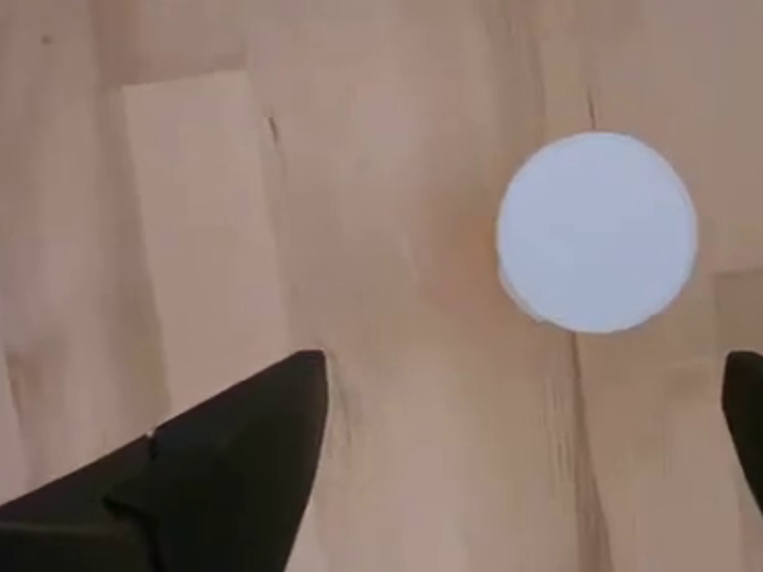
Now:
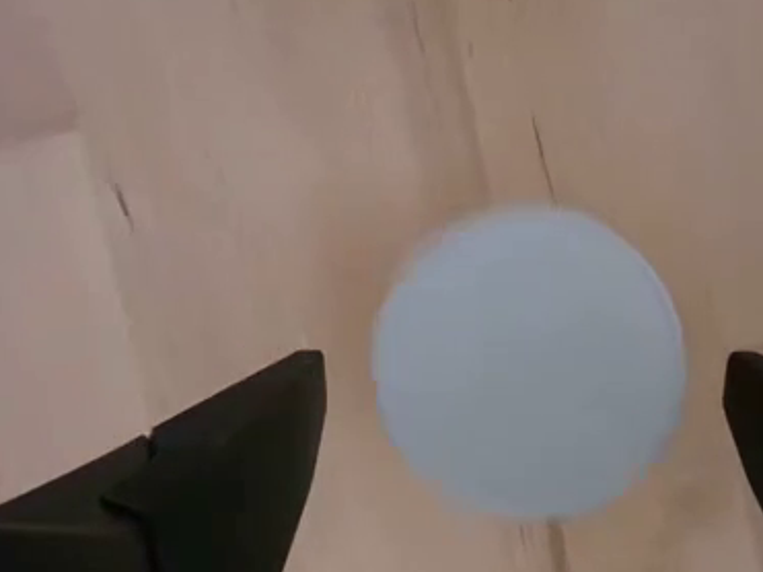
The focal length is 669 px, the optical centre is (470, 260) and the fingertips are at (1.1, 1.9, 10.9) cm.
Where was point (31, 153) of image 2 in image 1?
[208, 84]
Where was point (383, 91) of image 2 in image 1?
[476, 58]
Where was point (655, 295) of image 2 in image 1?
[681, 195]
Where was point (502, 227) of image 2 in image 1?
[578, 148]
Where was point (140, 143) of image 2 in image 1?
[292, 85]
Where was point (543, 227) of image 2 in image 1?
[607, 147]
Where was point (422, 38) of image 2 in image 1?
[509, 18]
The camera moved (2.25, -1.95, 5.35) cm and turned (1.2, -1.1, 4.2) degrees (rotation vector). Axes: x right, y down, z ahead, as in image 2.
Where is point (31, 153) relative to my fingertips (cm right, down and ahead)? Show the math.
Match in image 1: (208, 84)
Lens distortion: small
Without the rotation = (208, 84) rotated by (-1.2, 1.1, -4.2) degrees = (212, 119)
Shift in x = 212 - 31 = 181 px
Pixels from centre = 212 - 470 = -258 px
Depth = (focal length · move right - pixels from centre · move ahead) / shift = (669 · 2.25 - (-258) · 5.35) / 181 = (1505.25 - (-1380.3)) / 181 = 2885.55 / 181 = 15.9 cm
Right of the camera = (x - centre x) · depth / focal length = (31 - 470) · 15.9 / 669 = -10.4 cm
Down from the camera = (y - centre y) · depth / focal length = (153 - 260) · 15.9 / 669 = -2.5 cm
Offset = (right, down, depth) - fingertips = (-10.4, -2.5, 15.9) - (1.1, 1.9, 10.9) = (-11.5, -4.4, 5.0) cm
Would the fingertips close on that exact spot? no
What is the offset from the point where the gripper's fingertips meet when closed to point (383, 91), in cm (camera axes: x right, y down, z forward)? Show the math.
Match in image 1: (476, 58)
Lens distortion: small
Without the rotation = (476, 58) rotated by (-1.2, 1.1, -4.2) degrees = (475, 73)
Shift in x = 475 - 383 = 92 px
Pixels from centre = 475 - 470 = 5 px
Depth = (focal length · move right - pixels from centre · move ahead) / shift = (669 · 2.25 - 5 · 5.35) / 92 = (1505.25 - 26.75) / 92 = 1478.5 / 92 = 16.1 cm
Right of the camera = (x - centre x) · depth / focal length = (383 - 470) · 16.1 / 669 = -2.1 cm
Down from the camera = (y - centre y) · depth / focal length = (91 - 260) · 16.1 / 669 = -4.1 cm
Offset = (right, down, depth) - fingertips = (-2.1, -4.1, 16.1) - (1.1, 1.9, 10.9) = (-3.2, -6.0, 5.2) cm
Would the fingertips close on that exact spot? no
